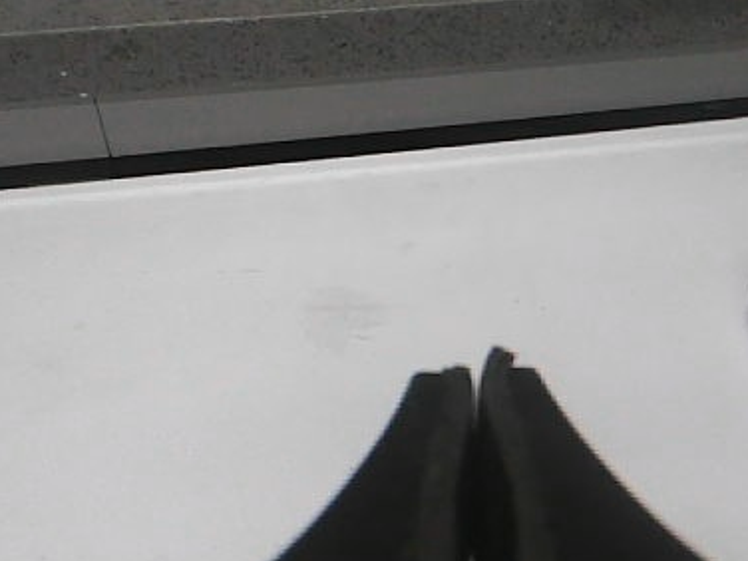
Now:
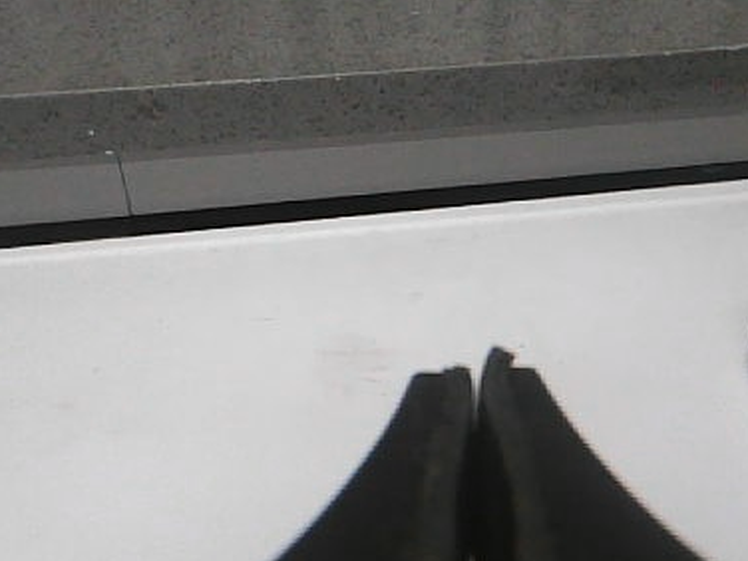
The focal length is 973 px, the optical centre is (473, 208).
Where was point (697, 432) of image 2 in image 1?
[695, 394]
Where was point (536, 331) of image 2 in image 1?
[530, 286]
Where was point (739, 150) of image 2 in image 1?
[743, 85]
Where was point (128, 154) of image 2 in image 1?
[103, 95]
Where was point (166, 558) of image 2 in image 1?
[155, 529]
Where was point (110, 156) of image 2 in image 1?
[85, 98]
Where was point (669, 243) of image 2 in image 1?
[669, 187]
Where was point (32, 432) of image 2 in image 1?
[15, 394]
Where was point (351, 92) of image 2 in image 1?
[337, 30]
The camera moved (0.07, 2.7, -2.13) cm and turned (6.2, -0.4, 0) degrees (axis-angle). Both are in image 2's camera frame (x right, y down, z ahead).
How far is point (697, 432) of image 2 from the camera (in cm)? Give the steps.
In image 1: (695, 394)
Lens distortion: small
Without the rotation = (695, 394) rotated by (-6.2, 0.4, 0) degrees = (708, 506)
Parallax in y = 506 - 432 = 74 px
Pixels from centre = 506 - 208 = 298 px
Depth = (focal length * move down - pixels from centre * move ahead) / parallax = (973 * 2.7 - 298 * (-2.13)) / 74 = (2627.1 - (-634.74)) / 74 = 3261.84 / 74 = 44.1 cm
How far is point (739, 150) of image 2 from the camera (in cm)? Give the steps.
In image 1: (743, 85)
Lens distortion: small
Without the rotation = (743, 85) rotated by (-6.2, 0.4, 0) degrees = (748, 191)
Parallax in y = 191 - 150 = 41 px
Pixels from centre = 191 - 208 = -17 px
Depth = (focal length * move down - pixels from centre * move ahead) / parallax = (973 * 2.7 - (-17) * (-2.13)) / 41 = (2627.1 - 36.21) / 41 = 2590.89 / 41 = 63.2 cm
